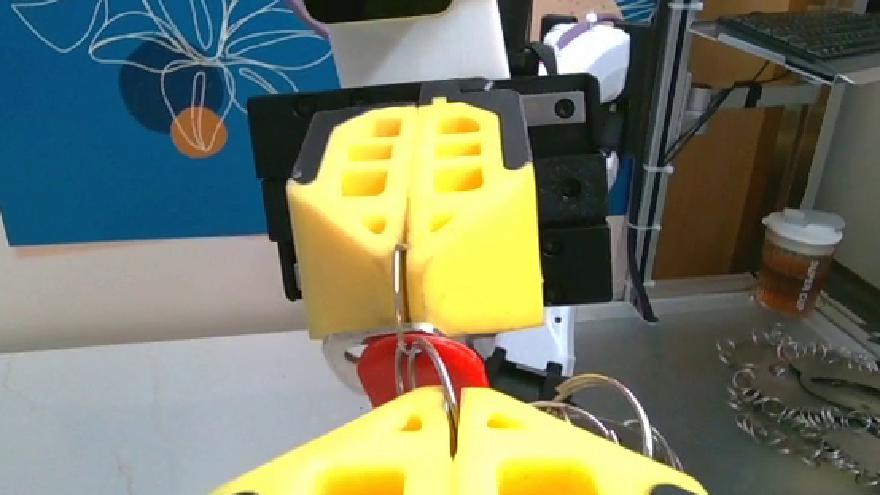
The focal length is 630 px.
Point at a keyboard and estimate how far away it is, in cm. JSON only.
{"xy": [829, 38], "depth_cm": 68.5}
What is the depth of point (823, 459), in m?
0.610
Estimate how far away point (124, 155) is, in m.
0.714
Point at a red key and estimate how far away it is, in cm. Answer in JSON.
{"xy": [376, 366], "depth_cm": 10.7}
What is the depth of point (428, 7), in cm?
16.9
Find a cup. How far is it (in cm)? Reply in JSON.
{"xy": [801, 237], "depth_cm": 81.5}
